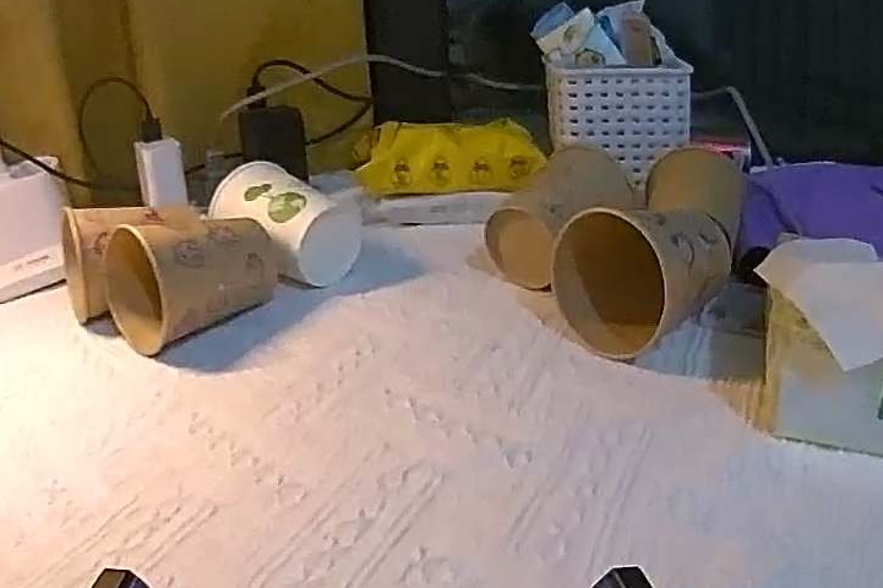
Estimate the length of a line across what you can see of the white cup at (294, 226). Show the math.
True size ≈ 10.1 cm
Edges: (217, 189), (357, 257)
Size in the image = √((357 - 217)² + (257 - 189)²) = 156 px
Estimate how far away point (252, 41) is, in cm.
51.8
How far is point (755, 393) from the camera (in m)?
0.320
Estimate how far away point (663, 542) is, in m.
0.252
